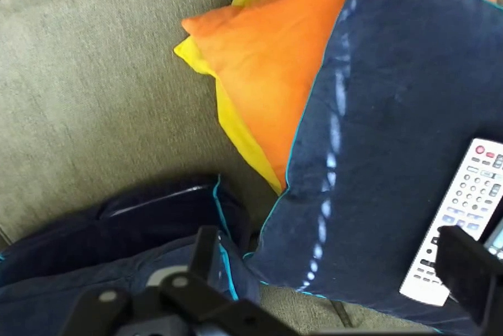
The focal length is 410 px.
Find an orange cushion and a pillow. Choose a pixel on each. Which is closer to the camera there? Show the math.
Orange cushion: at (262, 39), depth ≈ 51.7 cm
Pillow: at (429, 86), depth ≈ 41.3 cm
Comparison: 41.3 < 51.7
Answer: pillow
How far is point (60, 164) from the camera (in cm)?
69.4
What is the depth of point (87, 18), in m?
0.614
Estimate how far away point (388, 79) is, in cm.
41.7
